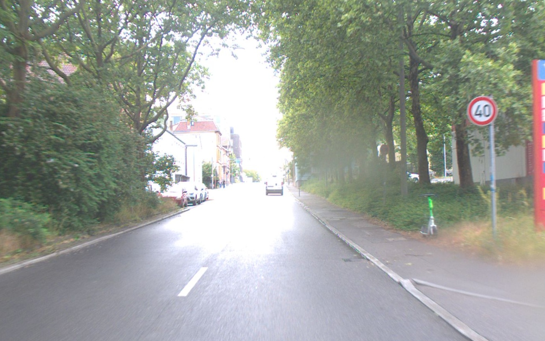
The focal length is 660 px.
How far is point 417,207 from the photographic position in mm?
21186

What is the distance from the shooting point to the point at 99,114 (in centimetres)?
1796

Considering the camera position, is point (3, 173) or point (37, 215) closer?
point (37, 215)

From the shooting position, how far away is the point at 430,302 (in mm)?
8548

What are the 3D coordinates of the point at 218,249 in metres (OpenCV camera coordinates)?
(-1.26, 1.75, 15.35)

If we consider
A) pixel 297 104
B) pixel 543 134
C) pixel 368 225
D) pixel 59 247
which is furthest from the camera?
pixel 297 104

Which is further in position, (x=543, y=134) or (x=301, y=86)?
(x=301, y=86)

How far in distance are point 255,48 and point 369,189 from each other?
9.29 m

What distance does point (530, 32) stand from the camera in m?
20.5

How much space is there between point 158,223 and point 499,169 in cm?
2263

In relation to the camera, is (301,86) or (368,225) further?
(301,86)

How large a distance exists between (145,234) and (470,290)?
12.8 m

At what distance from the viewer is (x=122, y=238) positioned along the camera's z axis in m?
18.8

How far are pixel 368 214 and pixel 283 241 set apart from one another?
11473 mm

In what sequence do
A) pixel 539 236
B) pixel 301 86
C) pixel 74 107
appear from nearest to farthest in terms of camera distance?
pixel 539 236 → pixel 74 107 → pixel 301 86

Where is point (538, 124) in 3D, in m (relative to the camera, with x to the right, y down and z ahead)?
(5.56, -0.91, 13.65)

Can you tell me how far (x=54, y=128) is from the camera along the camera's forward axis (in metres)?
16.4

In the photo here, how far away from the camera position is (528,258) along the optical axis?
38.1ft

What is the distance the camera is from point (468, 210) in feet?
63.2

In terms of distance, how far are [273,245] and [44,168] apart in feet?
19.0

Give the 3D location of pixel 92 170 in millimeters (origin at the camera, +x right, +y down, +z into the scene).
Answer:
(-4464, 4, 16498)

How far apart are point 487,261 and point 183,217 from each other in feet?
63.0

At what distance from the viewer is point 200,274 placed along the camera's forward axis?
11.2 meters
